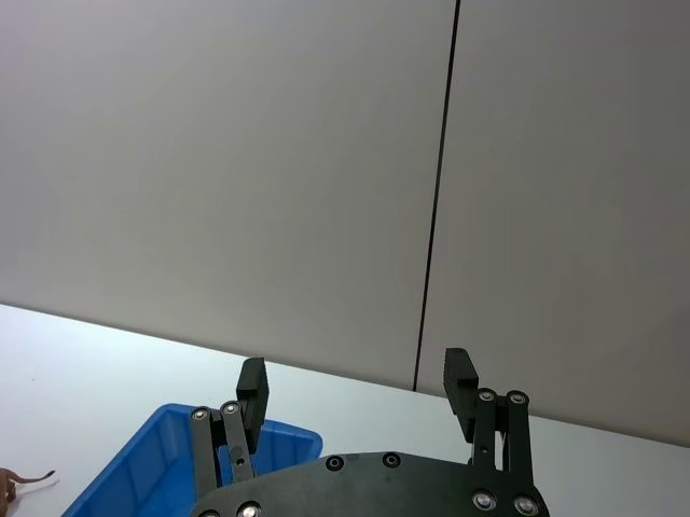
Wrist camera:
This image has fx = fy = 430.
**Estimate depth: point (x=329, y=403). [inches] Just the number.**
21.6

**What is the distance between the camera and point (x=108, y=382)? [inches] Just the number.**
22.5

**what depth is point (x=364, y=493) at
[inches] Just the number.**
4.1

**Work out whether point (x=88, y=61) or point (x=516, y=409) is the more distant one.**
point (x=88, y=61)

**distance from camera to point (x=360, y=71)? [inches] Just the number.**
17.7

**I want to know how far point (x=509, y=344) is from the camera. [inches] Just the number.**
20.2

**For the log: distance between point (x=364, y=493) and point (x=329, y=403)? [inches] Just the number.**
18.2

